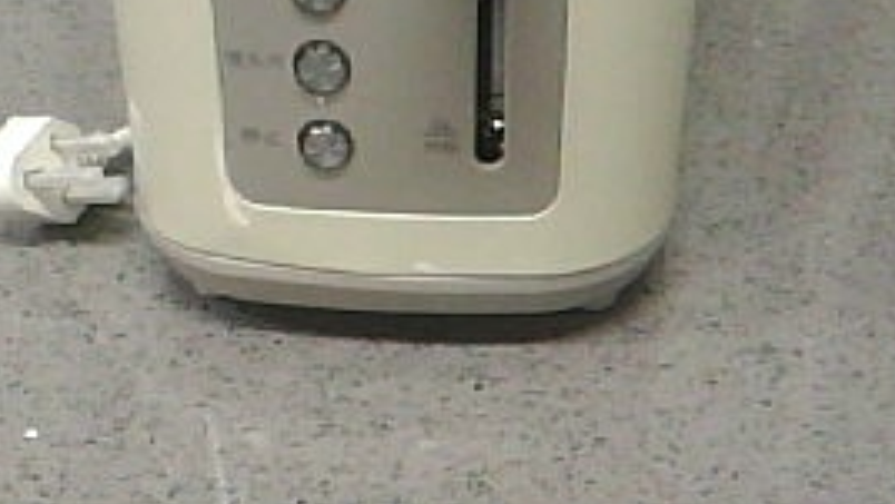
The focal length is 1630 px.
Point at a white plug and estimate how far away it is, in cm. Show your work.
Pixel: (38, 171)
Endpoints: (48, 118), (48, 221)
Size in pixels = 221 - 118 = 103 px
Actual size: about 3.0 cm
Distance = focal length * actual size / size in pixels = 1630 * 3.0 / 103 = 47.5 cm
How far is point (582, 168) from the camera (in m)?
0.408
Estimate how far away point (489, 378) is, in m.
0.434
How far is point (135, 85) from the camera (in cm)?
41.0
